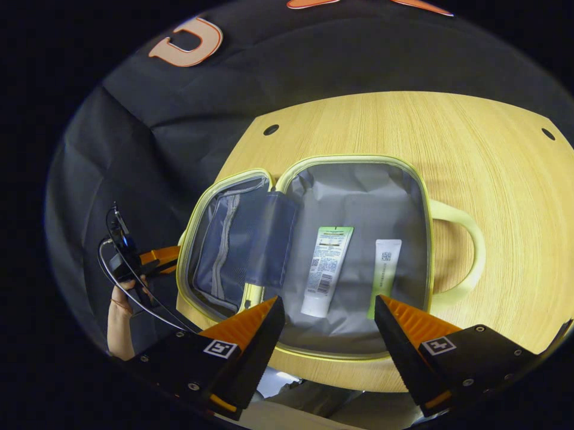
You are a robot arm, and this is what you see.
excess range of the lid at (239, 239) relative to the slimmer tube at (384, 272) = 5.0 inches
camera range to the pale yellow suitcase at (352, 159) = 10.5 inches
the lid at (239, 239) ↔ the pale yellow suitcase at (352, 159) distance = 9.6 inches
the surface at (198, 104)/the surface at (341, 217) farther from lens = The surface at (198, 104)
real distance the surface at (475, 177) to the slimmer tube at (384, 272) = 10.1 inches
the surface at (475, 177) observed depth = 8.3 inches
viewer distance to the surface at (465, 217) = 6.1 inches
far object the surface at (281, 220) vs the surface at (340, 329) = The surface at (281, 220)
